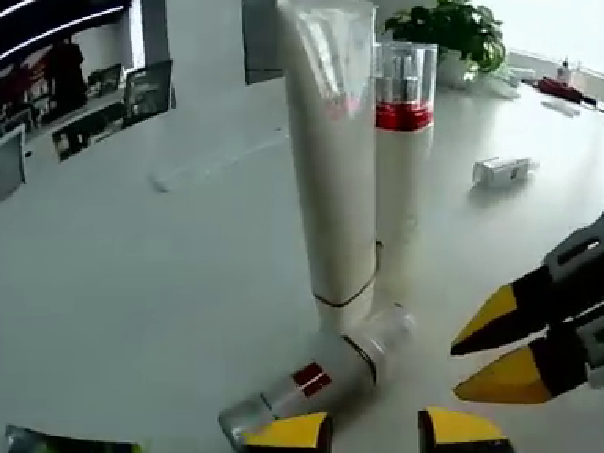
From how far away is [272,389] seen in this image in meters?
0.150

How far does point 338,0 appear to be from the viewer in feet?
0.374

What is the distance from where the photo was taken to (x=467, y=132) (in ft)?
1.695

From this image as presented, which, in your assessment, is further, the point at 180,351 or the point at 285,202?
the point at 285,202

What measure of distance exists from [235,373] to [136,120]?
7.157ft

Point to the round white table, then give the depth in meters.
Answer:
[106,276], 0.292 meters

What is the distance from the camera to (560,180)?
0.355m

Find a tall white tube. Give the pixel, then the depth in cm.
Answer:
(337, 165), 13.9 cm

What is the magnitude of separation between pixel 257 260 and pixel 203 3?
9.337 feet

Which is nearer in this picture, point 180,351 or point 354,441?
point 354,441

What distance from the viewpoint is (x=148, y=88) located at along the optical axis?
1.858 metres

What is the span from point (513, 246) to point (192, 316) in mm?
278

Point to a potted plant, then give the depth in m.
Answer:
(460,24), 0.770 m

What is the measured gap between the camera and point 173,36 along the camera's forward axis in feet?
7.291

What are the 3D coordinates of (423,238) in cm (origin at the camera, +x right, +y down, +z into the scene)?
(10.7, 1.0, 27.8)

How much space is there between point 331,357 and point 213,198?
0.274 meters

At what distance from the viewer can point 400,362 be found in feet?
0.594

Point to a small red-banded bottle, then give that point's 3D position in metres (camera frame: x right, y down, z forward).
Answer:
(318,378), at (0.006, 0.073, 0.150)

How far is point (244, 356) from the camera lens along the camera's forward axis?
201 mm

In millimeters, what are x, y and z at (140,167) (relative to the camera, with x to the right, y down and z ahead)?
(-289, -107, 534)

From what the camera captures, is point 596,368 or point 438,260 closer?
point 596,368
